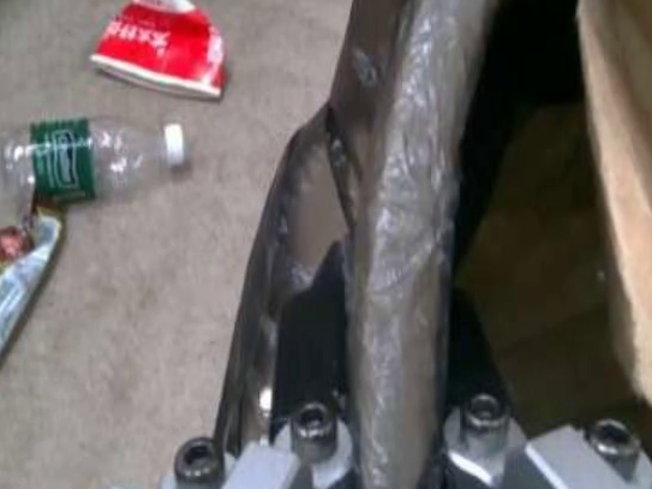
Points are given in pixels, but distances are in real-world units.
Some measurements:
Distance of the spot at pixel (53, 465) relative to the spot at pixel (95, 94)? About 38.6 cm apart.
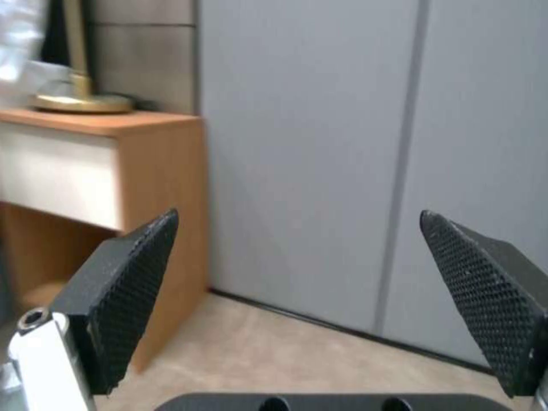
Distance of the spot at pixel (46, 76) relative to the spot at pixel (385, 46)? About 67.9 cm apart.
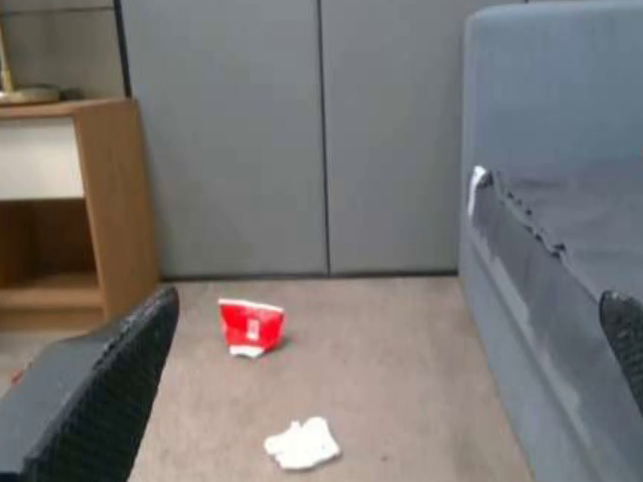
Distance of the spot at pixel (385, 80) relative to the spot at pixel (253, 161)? About 44.5 cm apart.
